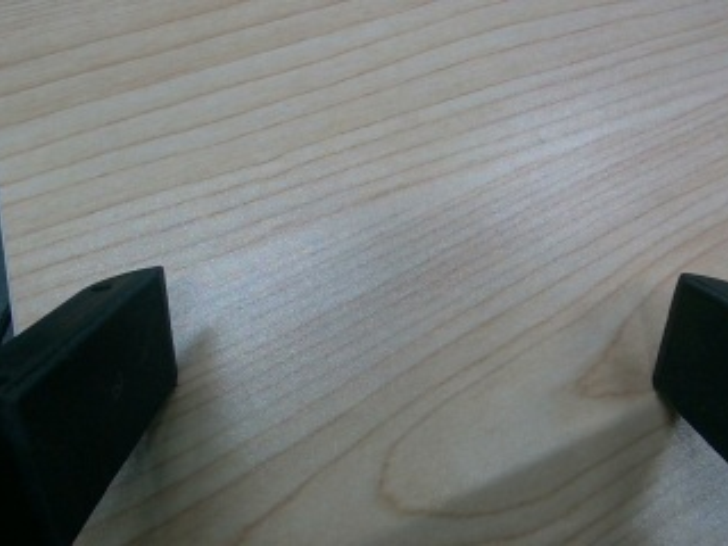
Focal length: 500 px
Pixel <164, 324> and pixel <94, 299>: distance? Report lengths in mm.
~12 millimetres
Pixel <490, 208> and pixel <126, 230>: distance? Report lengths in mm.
~82 millimetres
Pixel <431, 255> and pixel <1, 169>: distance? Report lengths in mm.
~104 millimetres
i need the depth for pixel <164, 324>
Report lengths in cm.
Estimated at 8.1 centimetres.
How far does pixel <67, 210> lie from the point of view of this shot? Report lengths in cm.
Its depth is about 11.3 centimetres.
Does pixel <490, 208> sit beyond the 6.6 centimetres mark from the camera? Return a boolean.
true
